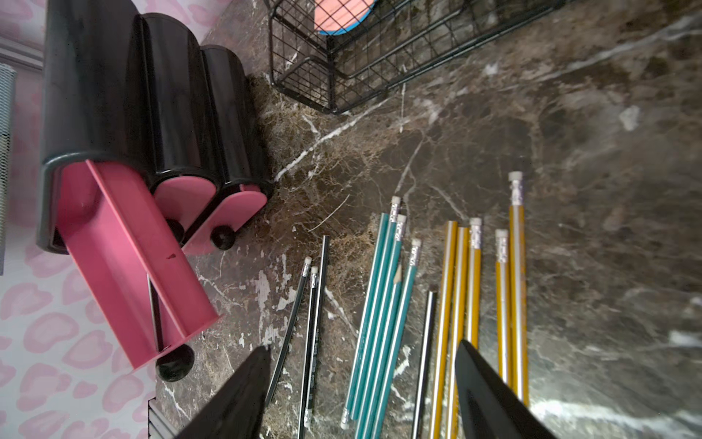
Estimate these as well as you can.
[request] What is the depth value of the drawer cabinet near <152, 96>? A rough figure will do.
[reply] 24 cm
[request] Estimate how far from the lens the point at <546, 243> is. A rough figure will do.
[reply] 15 cm
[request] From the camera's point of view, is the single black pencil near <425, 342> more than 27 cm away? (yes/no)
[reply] No
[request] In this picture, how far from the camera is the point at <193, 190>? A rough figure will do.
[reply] 25 cm
